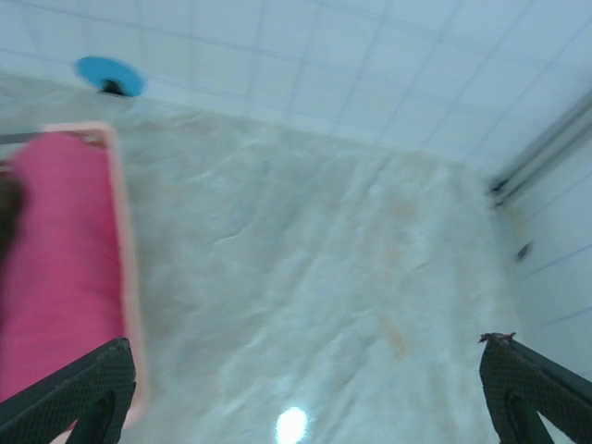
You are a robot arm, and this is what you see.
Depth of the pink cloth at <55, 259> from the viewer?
About 28.4 centimeters.

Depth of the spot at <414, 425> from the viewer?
About 36.4 centimeters.

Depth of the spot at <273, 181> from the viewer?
About 49.1 centimeters.

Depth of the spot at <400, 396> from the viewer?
About 37.6 centimeters.

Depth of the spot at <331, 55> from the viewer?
About 44.8 centimeters.

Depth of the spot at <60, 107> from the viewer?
About 47.9 centimeters.

